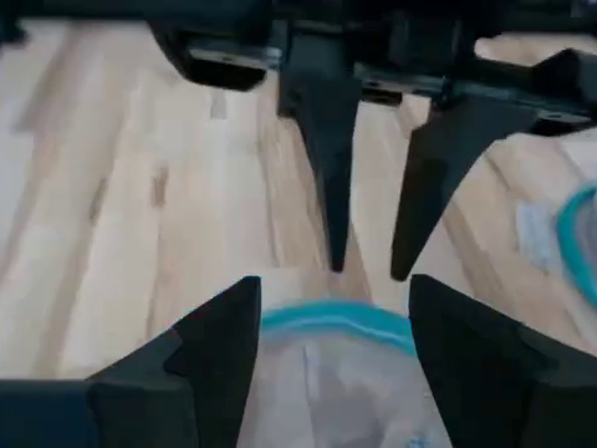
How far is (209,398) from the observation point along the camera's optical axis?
0.064m

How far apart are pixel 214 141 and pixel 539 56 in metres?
0.418

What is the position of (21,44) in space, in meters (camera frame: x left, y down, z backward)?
(0.292, -0.189, -0.422)

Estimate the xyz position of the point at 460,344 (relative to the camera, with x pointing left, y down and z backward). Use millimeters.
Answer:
(-32, 24, -79)

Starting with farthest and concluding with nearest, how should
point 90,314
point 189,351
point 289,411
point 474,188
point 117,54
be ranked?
1. point 117,54
2. point 474,188
3. point 90,314
4. point 289,411
5. point 189,351

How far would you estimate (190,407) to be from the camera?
5.7 cm

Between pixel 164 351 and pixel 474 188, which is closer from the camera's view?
pixel 164 351

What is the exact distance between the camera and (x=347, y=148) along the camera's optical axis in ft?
0.480

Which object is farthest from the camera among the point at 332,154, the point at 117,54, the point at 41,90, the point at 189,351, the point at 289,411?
the point at 117,54

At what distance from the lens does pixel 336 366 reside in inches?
8.84

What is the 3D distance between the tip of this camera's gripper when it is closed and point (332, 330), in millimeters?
137

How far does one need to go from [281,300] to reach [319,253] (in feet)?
0.147

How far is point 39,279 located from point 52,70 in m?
0.254

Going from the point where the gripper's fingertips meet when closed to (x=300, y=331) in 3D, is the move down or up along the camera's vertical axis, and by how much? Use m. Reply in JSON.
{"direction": "down", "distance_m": 0.044}

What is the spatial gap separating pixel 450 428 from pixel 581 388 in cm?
4.1

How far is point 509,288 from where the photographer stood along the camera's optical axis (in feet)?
0.879

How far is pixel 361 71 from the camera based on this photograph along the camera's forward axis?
0.144 meters

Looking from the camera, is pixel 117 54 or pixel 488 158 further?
pixel 117 54

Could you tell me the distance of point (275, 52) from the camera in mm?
154

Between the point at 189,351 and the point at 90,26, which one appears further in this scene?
the point at 90,26

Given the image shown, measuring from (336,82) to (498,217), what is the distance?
0.224 m

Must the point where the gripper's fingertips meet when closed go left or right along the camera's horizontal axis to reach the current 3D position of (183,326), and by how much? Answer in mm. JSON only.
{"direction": "left", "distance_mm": 32}

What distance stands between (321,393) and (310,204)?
0.138 metres

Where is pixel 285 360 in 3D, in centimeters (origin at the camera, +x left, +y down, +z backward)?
(0.7, 7.6, -22.4)

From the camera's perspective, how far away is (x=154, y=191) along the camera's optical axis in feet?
0.987

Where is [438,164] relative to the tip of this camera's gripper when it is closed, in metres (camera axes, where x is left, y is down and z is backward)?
(-0.041, -0.041, -0.040)

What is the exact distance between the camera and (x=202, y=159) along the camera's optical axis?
1.076 ft
